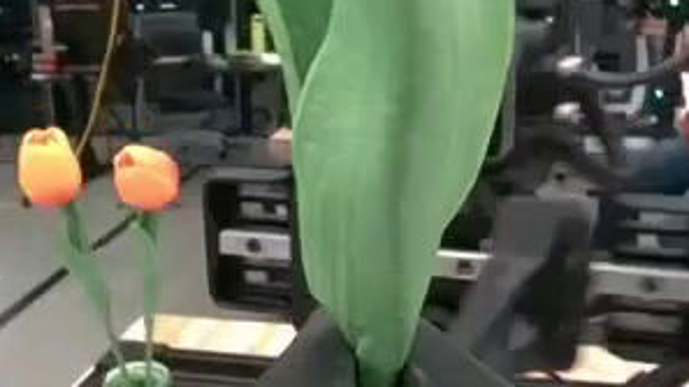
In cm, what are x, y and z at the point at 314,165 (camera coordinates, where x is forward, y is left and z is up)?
(9.2, 0.4, 0.3)

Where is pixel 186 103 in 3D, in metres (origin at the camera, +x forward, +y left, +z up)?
(5.121, 1.087, 0.616)

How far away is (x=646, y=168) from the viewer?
236.9 centimetres

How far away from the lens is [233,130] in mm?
5299

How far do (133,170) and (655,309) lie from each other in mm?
288

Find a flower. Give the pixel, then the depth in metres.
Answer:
[397,70], 0.084 metres

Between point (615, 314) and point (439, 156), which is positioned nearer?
point (439, 156)

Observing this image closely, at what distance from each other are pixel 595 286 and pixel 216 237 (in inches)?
5.60

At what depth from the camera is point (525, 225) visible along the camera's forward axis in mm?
242

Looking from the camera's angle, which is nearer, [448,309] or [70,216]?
[448,309]

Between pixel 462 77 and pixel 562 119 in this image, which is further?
pixel 562 119

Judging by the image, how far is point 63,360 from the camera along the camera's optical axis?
2618mm

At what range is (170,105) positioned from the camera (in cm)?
509.0

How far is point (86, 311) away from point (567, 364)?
302.1cm

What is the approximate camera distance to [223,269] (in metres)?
0.303

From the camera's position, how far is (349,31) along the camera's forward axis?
0.086 meters

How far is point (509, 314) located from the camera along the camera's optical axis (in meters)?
0.223

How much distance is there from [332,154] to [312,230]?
1.1 cm
